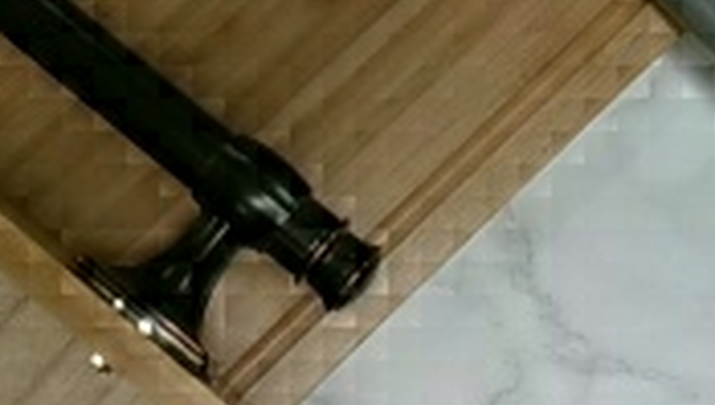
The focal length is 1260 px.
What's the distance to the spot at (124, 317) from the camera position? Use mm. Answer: approximately 340 millimetres
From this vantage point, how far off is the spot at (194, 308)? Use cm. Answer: approximately 36 centimetres
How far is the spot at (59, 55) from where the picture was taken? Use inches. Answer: approximately 15 inches
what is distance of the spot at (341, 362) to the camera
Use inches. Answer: approximately 17 inches
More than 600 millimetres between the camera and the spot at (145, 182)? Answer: no
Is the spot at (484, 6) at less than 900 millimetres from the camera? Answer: yes
